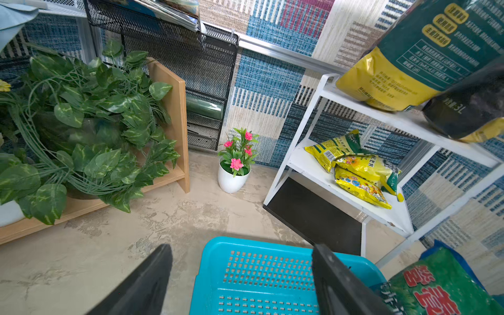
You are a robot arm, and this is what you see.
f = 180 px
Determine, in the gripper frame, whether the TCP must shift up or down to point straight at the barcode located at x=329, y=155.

In gripper coordinates, pointing straight at the barcode located at x=329, y=155 requires the gripper to move down.

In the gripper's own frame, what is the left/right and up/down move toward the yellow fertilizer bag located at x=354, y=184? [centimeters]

The alignment correction needed for the yellow fertilizer bag located at x=354, y=184 in the gripper frame is 24.4 cm to the right and 14.4 cm down.

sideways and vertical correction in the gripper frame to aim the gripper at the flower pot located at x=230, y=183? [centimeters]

In the gripper frame, pointing the fingers straight at the flower pot located at x=230, y=183 calls for a shift of 4.0 cm to the left and 22.0 cm down.

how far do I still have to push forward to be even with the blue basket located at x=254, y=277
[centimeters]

About 13.7 cm along the axis.

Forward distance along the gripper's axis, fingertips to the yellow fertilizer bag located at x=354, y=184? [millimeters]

The yellow fertilizer bag located at x=354, y=184 is 253 mm ahead.

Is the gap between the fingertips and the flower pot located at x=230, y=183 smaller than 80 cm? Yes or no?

Yes.

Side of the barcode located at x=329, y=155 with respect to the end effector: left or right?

Should be right.

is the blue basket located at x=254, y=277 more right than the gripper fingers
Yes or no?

Yes.

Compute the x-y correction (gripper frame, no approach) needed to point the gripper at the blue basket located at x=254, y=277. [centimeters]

To center the blue basket located at x=254, y=277 on the tool axis, the gripper moves 2.1 cm to the right and 26.1 cm down.

